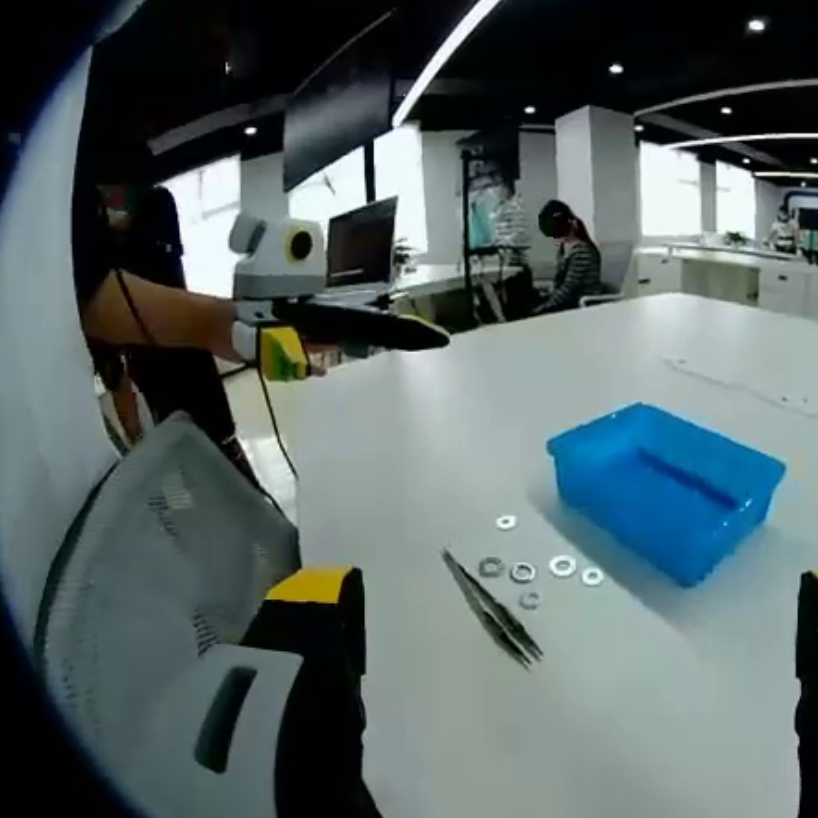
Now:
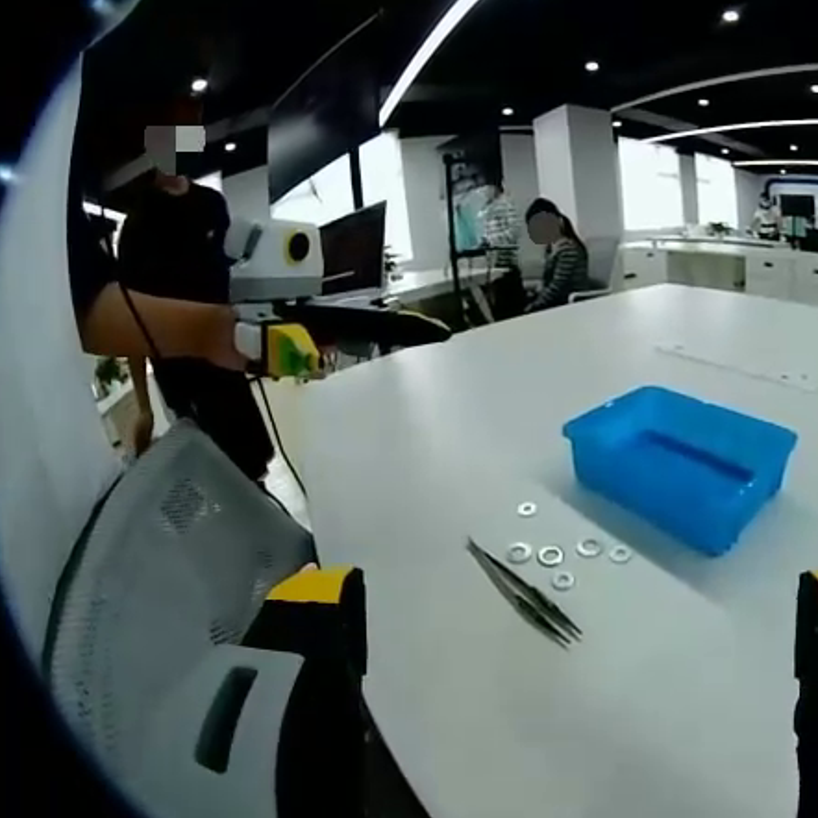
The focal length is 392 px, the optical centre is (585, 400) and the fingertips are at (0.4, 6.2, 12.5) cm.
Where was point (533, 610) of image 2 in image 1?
[499, 627]
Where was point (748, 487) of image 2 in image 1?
[732, 517]
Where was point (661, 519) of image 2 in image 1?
[638, 543]
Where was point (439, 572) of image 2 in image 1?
[415, 581]
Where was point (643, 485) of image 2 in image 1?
[623, 508]
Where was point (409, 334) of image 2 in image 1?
[409, 337]
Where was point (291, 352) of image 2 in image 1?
[281, 358]
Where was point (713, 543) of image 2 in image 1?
[687, 572]
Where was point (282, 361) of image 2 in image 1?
[273, 365]
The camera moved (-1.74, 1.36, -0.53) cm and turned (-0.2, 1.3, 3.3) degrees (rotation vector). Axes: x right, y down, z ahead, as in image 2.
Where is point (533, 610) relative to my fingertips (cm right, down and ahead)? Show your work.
Same point in image 1: (499, 627)
Lens distortion: too large to triangulate
Estimated depth ≈ 22.3 cm
Right of the camera ≈ -3.3 cm
Down from the camera ≈ 13.4 cm
From the fingertips = (right, down, depth) − fingertips = (-3.3, 13.4, 22.3) − (0.4, 6.2, 12.5) = (-3.7, 7.2, 9.8) cm
Between the fingers? no
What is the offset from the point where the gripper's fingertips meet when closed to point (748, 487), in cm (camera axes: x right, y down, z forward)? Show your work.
Same point in image 1: (732, 517)
Lens distortion: too large to triangulate
Estimated depth ≈ 23.1 cm
Right of the camera ≈ 10.5 cm
Down from the camera ≈ 5.6 cm
From the fingertips = (right, down, depth) − fingertips = (10.5, 5.6, 23.1) − (0.4, 6.2, 12.5) = (10.1, -0.6, 10.6) cm
Between the fingers? no
